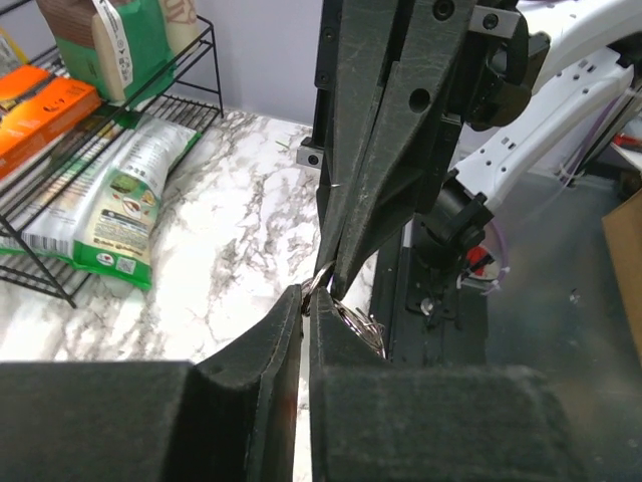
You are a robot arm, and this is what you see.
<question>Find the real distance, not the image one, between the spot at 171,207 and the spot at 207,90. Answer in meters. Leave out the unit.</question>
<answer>0.254</answer>
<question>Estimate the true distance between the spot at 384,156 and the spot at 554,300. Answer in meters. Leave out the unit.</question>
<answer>0.537</answer>
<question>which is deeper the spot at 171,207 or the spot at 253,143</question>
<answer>spot at 253,143</answer>
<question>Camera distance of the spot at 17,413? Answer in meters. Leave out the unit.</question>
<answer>0.031</answer>
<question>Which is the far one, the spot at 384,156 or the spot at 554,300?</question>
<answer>spot at 554,300</answer>
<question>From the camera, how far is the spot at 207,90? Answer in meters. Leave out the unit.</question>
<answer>0.710</answer>
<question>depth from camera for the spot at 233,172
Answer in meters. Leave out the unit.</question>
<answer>0.651</answer>
